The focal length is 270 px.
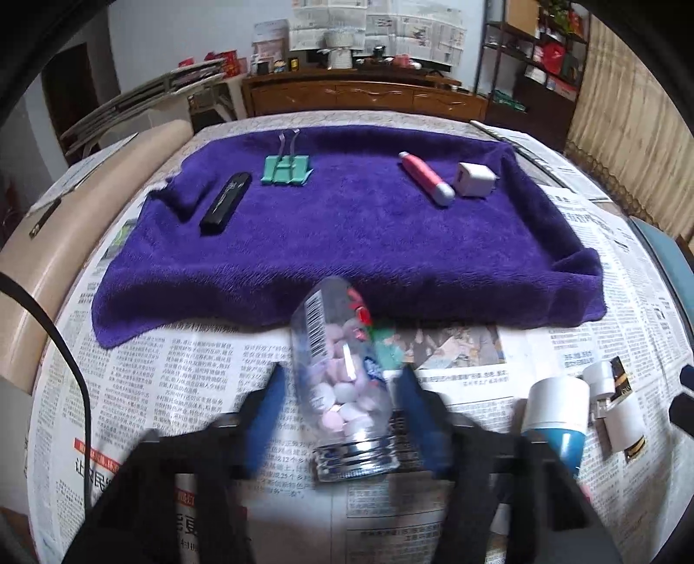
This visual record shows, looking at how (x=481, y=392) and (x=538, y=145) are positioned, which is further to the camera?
(x=538, y=145)

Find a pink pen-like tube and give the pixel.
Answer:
(427, 185)

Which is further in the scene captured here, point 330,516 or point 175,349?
point 175,349

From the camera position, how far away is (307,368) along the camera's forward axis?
10.2cm

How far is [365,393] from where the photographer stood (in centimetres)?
9.3

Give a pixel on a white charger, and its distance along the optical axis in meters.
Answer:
[475, 179], 0.191 meters

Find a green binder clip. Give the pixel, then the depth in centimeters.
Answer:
(286,169), 21.2 centimeters

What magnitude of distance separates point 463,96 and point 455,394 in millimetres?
2183

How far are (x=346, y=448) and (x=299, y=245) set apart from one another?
12.7 centimetres

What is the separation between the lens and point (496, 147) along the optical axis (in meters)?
0.220

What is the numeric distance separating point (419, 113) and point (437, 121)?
164.1 centimetres

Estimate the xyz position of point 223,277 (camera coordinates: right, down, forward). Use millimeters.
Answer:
(-55, -11, 114)

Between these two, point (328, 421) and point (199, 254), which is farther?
point (199, 254)

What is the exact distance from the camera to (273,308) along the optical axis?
0.403 feet

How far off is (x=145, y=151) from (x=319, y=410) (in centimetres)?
42.3

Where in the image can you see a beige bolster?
[52, 260]

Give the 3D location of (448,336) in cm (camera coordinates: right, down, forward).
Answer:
(5.7, 1.9, 13.5)

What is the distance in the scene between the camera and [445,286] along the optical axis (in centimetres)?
11.4

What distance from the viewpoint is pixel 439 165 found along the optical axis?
0.796 ft

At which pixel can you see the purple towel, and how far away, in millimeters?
(347, 243), 170 millimeters

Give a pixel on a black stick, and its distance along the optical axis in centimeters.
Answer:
(226,203), 18.8 centimeters

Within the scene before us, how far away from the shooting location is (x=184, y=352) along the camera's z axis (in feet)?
0.425

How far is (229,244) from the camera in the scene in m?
0.173
